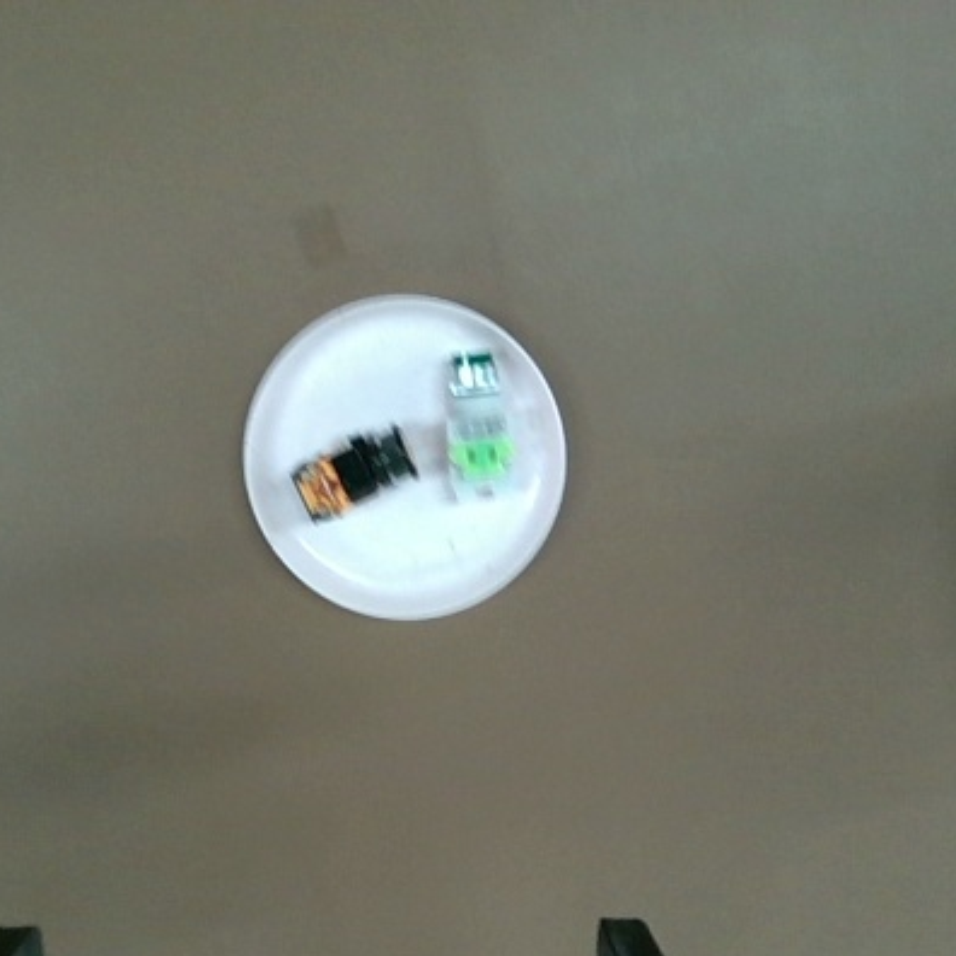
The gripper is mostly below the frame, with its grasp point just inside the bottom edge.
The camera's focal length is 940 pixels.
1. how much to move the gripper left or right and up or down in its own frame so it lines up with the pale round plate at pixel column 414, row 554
Right 2.6 centimetres; up 4.8 centimetres.
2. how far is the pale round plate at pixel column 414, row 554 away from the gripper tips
41.5 centimetres.
